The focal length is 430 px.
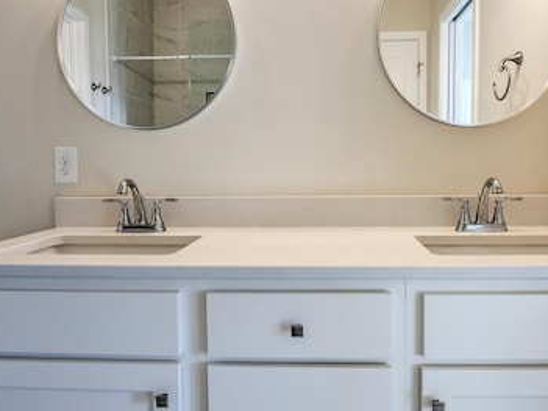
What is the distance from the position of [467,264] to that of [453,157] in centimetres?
59

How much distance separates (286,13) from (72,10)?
70 cm

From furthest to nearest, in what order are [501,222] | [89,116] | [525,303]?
[89,116]
[501,222]
[525,303]

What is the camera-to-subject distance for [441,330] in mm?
877

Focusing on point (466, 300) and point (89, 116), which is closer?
point (466, 300)

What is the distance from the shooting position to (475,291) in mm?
865

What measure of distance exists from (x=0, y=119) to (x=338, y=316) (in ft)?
4.31

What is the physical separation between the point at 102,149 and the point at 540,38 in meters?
1.46

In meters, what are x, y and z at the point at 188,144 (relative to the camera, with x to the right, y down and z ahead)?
(-0.28, -0.21, 1.45)

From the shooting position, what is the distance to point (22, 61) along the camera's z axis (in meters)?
1.49

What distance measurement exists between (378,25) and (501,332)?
3.13 feet

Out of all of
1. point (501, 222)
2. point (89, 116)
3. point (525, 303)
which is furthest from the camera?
point (89, 116)

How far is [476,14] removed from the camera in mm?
1266

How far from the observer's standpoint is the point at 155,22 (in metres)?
1.42

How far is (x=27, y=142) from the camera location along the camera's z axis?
4.98 ft

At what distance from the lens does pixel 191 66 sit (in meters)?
1.42

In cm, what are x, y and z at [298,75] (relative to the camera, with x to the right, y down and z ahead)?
(9, -42, 137)

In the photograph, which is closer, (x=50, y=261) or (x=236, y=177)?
(x=50, y=261)

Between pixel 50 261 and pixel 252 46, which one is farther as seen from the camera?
pixel 252 46

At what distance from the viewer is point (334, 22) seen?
4.39 ft

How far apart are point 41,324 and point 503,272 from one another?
969 mm

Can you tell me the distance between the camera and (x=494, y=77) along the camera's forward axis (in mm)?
1291

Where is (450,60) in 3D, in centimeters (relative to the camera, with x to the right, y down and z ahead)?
(56, -46, 130)
